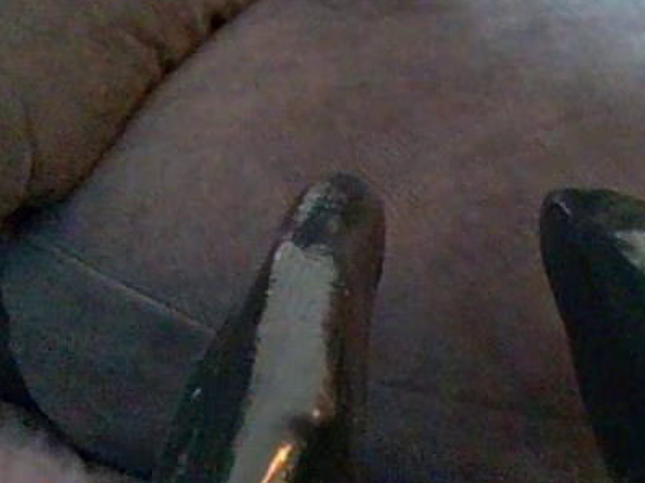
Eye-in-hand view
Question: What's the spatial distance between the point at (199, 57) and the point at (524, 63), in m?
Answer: 0.185 metres

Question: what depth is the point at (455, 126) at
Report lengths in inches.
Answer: 11.9 inches

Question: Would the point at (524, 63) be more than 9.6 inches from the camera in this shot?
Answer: yes

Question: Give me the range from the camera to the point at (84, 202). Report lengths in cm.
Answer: 32.8 centimetres

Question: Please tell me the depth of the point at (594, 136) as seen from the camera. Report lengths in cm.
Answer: 28.2 centimetres

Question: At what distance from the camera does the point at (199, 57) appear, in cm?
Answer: 38.1 centimetres

